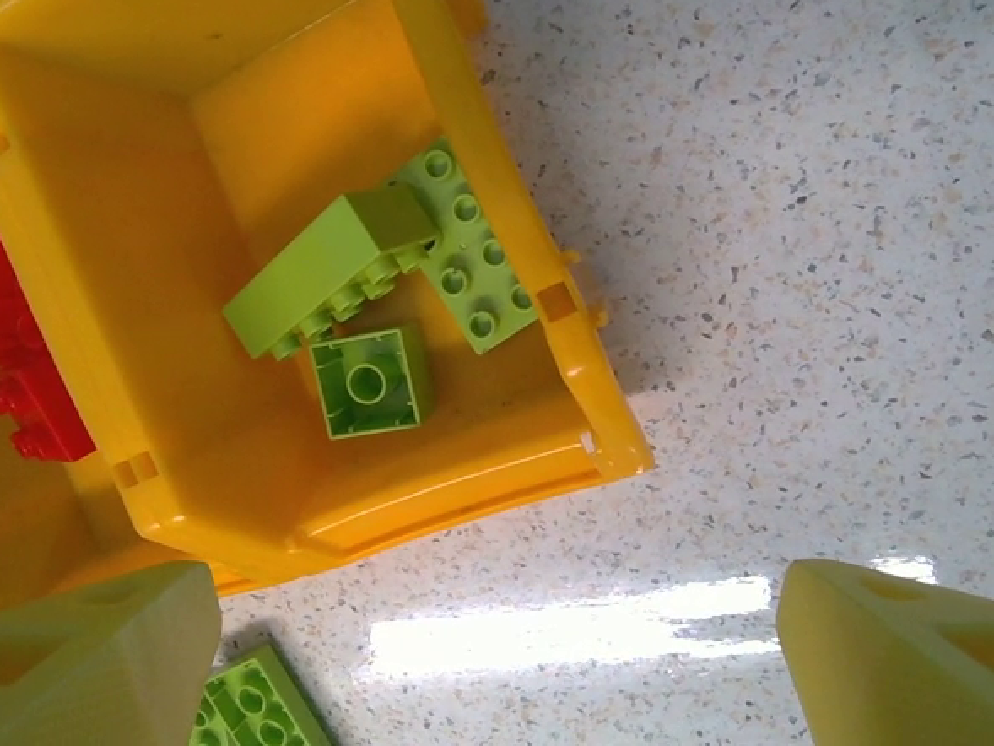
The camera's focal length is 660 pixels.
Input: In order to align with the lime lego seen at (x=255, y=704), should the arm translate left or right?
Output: Left
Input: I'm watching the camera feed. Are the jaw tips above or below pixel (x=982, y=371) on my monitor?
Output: Below
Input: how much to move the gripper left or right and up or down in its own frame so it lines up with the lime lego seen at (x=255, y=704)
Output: 0.095 metres to the left; 0.175 metres down
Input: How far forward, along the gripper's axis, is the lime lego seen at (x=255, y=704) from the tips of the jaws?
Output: 0.105 metres
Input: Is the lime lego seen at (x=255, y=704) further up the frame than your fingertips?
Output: No
